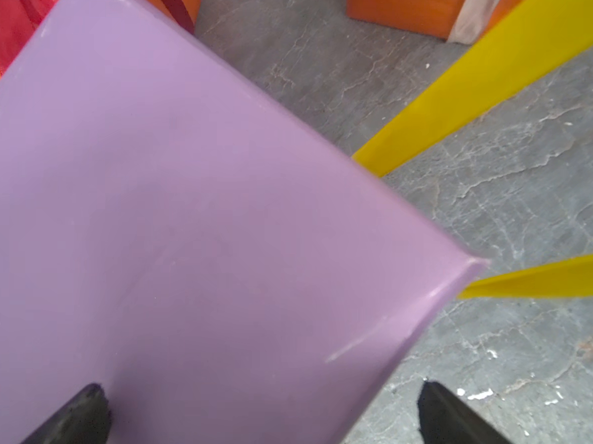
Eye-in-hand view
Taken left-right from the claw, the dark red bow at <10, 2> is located 111 millimeters to the left.
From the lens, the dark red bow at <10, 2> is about 148 millimeters away.
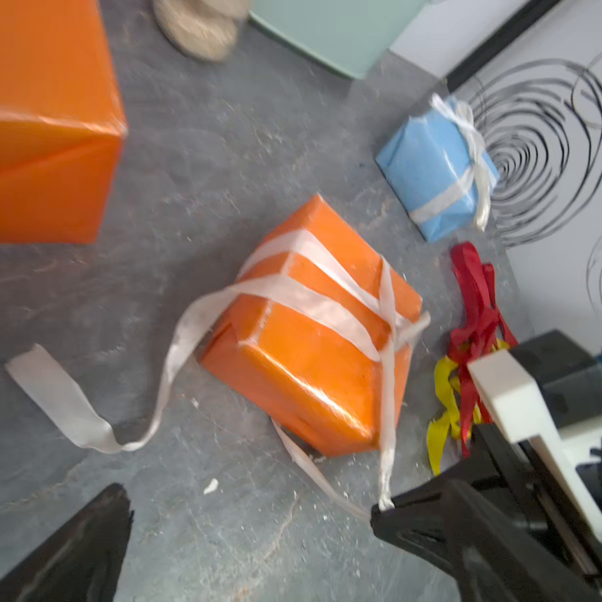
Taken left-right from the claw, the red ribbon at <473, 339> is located 255 millimeters to the right.
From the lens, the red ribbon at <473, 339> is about 452 millimeters away.
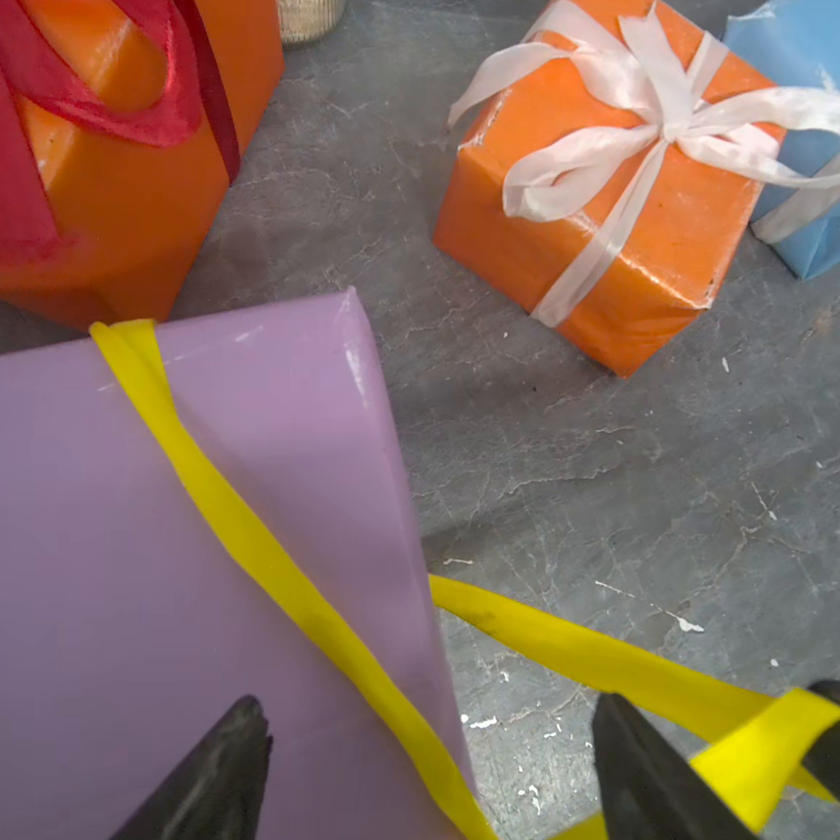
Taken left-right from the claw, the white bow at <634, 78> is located 95 millimeters to the right.
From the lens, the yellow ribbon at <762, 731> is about 95 millimeters away.
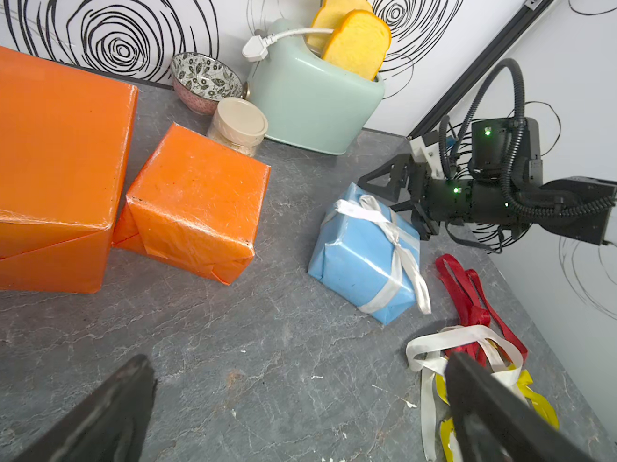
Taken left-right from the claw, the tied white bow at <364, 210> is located 94 millimeters to the right.
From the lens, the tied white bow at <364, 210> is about 437 millimeters away.
